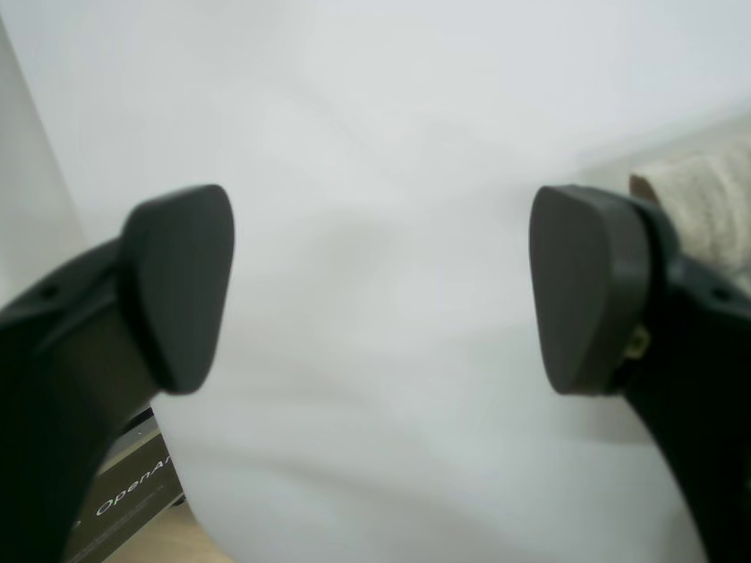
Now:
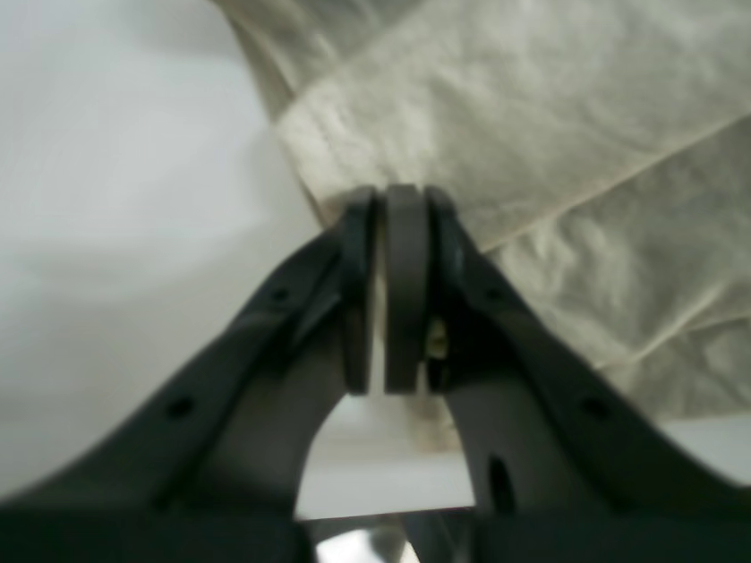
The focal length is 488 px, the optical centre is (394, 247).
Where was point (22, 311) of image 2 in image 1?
[321, 395]
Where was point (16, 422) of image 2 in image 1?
[267, 474]
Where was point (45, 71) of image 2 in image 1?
[438, 236]
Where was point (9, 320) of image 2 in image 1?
[302, 398]
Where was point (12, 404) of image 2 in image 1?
[270, 459]
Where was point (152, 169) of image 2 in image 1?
[517, 333]
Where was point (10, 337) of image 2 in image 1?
[296, 410]
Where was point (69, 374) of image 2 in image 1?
[346, 454]
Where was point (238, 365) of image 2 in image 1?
on the gripper
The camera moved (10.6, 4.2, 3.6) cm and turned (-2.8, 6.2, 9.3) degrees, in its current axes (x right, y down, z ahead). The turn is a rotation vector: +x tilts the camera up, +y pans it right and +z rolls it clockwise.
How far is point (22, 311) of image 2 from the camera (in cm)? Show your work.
In image 1: (321, 395)
Lens distortion: small
Corrected for the turn = (321, 395) rotated by (2.8, -6.2, -9.3) degrees = (291, 386)
Disparity in x = 291 - 22 = 269 px
Pixels from centre = 291 - 394 = -103 px
Depth = (focal length · move right - pixels from centre · move ahead) / disparity = (488 · 10.6 - (-103) · 3.6) / 269 = (5172.8 - (-370.8)) / 269 = 5543.6 / 269 = 20.6 cm
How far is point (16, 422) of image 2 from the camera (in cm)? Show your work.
In image 1: (267, 474)
Lens distortion: small
Corrected for the turn = (267, 474) rotated by (2.8, -6.2, -9.3) degrees = (250, 474)
Disparity in x = 250 - 16 = 234 px
Pixels from centre = 250 - 394 = -144 px
Depth = (focal length · move right - pixels from centre · move ahead) / disparity = (488 · 10.6 - (-144) · 3.6) / 234 = (5172.8 - (-518.4)) / 234 = 5691.2 / 234 = 24.3 cm
